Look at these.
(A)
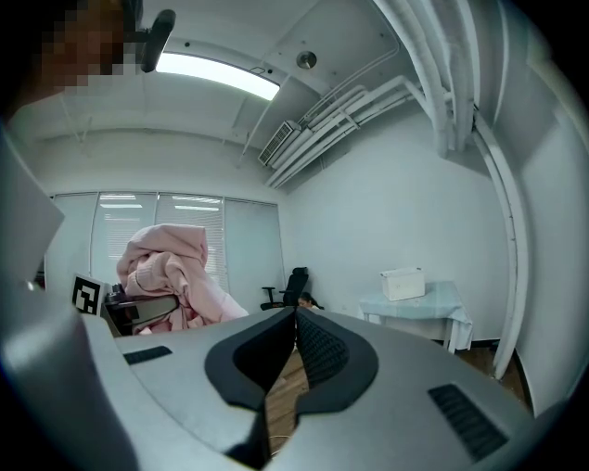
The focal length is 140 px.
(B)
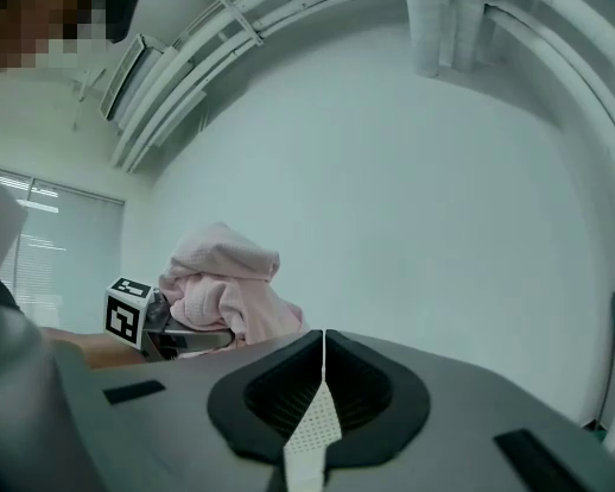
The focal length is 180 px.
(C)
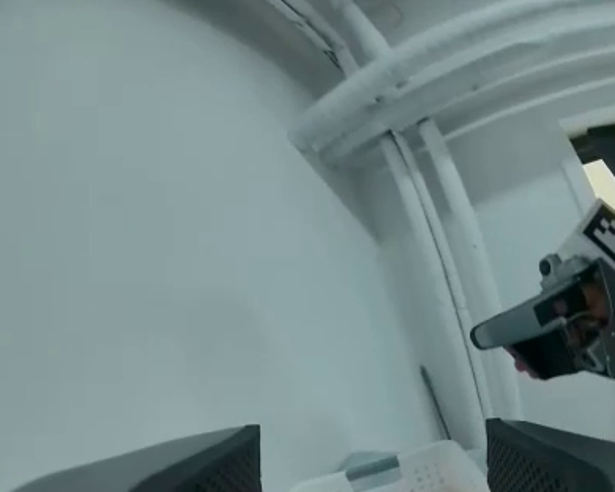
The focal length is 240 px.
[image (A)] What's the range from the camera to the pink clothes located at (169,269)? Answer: 0.17 m
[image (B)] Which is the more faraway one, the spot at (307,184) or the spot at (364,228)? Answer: The spot at (307,184)
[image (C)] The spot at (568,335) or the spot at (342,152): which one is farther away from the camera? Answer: The spot at (342,152)
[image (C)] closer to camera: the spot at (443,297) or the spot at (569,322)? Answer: The spot at (569,322)
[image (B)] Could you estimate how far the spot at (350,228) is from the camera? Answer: 0.65 m
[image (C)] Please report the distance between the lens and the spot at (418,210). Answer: 1.08 m
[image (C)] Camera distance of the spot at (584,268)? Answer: 0.12 m
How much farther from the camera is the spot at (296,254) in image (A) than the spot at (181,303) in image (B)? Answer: 2.64 m
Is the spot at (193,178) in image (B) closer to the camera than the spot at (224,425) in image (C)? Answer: No
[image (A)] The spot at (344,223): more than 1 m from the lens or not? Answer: Yes
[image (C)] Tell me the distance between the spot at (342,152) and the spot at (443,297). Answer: 0.90 m
